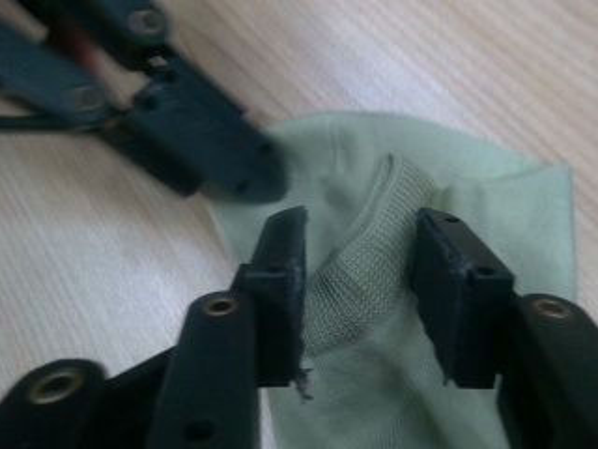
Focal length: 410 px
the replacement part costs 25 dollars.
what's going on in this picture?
black gripper jaws are around a folded bit of pale green ribbed fabric, with another dark robot arm reaching in from the upper left.
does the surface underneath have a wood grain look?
yes, it has a light wood grain look.
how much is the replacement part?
it costs 25 dollars.
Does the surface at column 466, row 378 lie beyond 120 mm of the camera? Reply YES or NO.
NO.
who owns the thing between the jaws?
can't tell from the photo.
